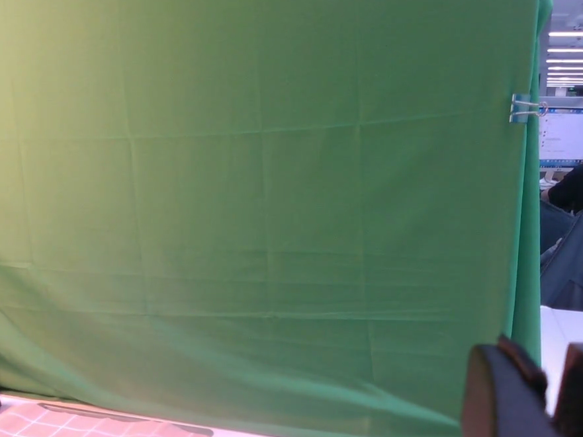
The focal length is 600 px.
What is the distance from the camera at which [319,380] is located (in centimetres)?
86.4

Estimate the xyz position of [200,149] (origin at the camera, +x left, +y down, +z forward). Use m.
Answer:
(0.127, -0.097, 0.852)

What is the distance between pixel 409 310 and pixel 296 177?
0.769ft

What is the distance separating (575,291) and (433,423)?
2.928ft

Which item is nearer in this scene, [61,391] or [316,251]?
[316,251]

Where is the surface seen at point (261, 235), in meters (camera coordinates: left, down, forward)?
(0.043, 0.023, 0.848)

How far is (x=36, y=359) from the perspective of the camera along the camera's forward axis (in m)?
1.049

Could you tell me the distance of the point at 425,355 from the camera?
2.631 feet

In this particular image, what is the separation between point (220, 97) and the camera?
823mm

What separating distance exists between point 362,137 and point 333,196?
0.088m

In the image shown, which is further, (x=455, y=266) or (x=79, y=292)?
(x=79, y=292)

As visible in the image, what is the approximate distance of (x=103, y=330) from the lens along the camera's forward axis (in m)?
0.988

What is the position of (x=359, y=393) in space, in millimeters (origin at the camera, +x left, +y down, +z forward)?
(-97, 250, 847)

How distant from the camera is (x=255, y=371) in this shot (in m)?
0.898

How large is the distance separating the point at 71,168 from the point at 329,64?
1.436ft

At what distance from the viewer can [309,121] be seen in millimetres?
788

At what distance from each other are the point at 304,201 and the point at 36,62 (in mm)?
459

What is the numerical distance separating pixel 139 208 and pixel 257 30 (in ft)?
1.044

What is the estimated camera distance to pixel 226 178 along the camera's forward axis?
847 millimetres

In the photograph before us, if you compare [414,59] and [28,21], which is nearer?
[414,59]

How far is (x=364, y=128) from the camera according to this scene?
0.765 meters
